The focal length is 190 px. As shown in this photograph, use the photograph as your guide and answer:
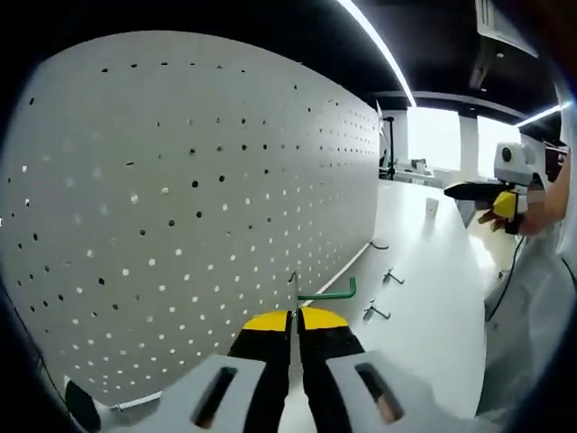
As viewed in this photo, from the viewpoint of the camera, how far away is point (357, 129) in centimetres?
33.2

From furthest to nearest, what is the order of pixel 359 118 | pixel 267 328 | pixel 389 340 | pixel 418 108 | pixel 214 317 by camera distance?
pixel 418 108
pixel 359 118
pixel 389 340
pixel 214 317
pixel 267 328

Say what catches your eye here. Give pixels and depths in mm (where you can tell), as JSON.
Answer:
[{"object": "white pegboard", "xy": [198, 198], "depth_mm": 144}, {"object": "white table", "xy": [433, 271], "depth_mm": 363}, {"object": "green metal hook", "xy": [331, 296]}]

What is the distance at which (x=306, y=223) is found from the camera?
265 millimetres

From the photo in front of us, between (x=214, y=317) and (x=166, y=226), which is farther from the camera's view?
(x=214, y=317)

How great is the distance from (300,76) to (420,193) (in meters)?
1.404

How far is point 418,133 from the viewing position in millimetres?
4079

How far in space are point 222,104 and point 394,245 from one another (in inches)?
21.48

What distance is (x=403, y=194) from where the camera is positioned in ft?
3.823

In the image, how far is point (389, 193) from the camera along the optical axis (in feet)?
3.889

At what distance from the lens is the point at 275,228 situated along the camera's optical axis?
22.0cm

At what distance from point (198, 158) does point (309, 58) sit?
3.509m

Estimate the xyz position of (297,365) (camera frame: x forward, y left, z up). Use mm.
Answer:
(201, -8, -194)

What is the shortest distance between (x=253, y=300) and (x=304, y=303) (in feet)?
0.408

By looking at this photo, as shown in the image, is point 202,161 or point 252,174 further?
point 252,174

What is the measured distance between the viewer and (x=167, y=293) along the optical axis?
133mm

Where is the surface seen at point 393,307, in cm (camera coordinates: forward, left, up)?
(28.6, -18.6, -15.8)

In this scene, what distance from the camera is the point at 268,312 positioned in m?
0.243
